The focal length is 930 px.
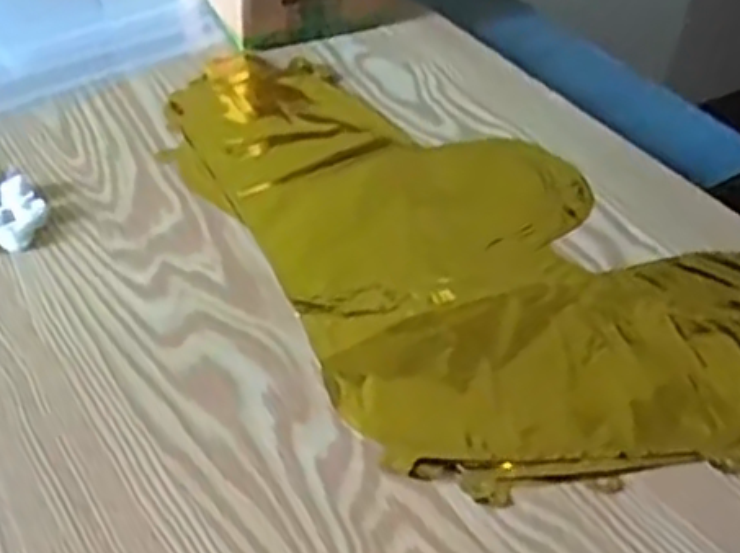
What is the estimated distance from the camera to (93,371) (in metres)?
0.469

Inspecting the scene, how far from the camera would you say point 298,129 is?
2.083 ft

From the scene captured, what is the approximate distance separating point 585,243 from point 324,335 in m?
0.180

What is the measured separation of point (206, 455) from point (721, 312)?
0.954 ft

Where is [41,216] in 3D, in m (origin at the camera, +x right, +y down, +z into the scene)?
(-0.198, -0.036, 0.550)

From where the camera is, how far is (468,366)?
0.480 m

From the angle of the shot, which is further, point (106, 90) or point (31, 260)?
point (106, 90)

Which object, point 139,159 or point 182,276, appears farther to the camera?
point 139,159

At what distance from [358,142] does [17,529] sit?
0.339 m

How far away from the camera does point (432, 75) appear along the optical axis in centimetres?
70.3

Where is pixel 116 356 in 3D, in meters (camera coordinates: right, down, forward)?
(-0.133, 0.042, 0.478)

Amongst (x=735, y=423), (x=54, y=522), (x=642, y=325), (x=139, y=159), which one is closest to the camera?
(x=54, y=522)

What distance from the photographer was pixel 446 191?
1.929 ft

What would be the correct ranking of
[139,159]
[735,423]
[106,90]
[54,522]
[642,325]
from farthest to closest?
[106,90] → [139,159] → [642,325] → [735,423] → [54,522]

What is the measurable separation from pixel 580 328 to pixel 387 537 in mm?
169

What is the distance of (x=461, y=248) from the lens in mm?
554

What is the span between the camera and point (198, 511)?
1.342 feet

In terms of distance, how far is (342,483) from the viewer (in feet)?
1.393

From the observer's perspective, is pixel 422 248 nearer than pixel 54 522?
No

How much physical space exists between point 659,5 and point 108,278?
1.513 meters

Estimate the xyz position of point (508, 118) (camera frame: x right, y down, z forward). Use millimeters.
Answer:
(96, -109, 658)

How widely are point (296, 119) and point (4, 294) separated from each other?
0.770ft

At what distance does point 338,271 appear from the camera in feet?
1.752
